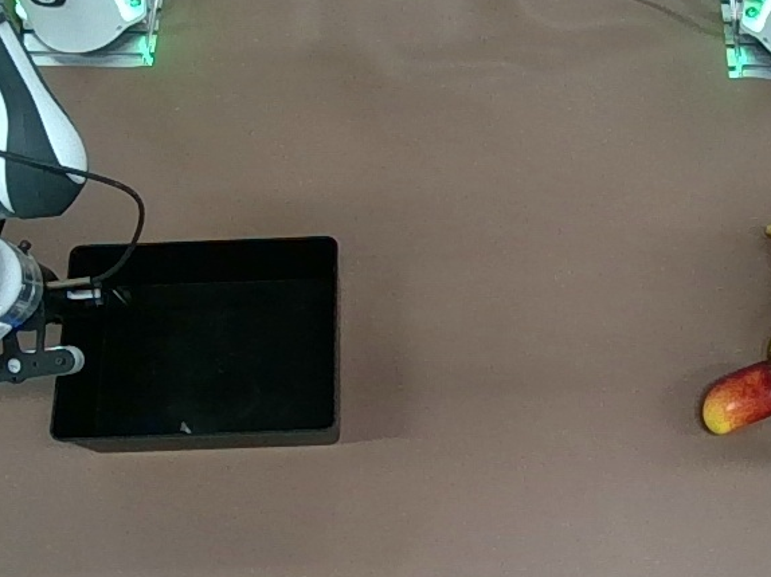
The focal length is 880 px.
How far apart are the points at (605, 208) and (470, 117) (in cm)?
22.8
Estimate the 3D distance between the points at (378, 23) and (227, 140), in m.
0.28
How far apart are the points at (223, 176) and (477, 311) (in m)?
0.40
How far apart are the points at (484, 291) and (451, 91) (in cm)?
30.1
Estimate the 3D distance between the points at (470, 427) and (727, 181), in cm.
49.6
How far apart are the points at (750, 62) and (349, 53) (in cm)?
57.9
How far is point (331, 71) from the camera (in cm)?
125.0
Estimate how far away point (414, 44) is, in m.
1.26
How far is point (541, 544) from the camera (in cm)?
104.1
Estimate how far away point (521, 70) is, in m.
1.25
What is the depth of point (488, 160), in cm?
121.0
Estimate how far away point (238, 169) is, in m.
1.20
